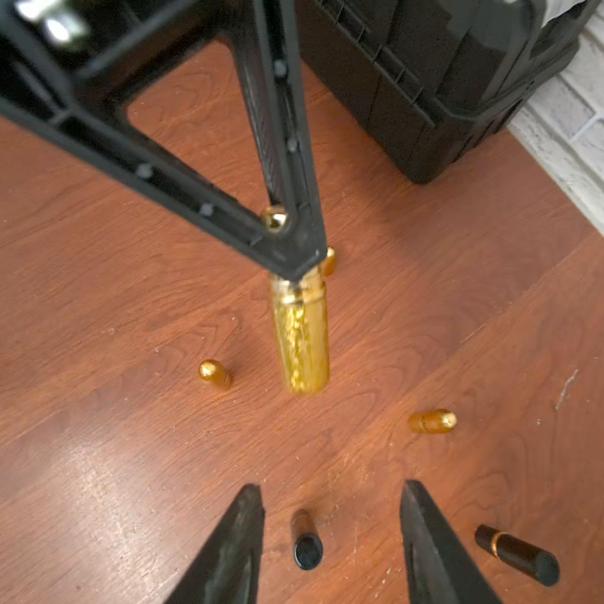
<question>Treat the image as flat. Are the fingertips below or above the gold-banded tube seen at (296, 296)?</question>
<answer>below</answer>
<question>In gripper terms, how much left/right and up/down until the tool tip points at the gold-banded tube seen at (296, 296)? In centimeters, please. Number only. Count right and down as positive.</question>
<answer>(-1, -4)</answer>
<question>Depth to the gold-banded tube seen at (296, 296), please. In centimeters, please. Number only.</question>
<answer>11</answer>
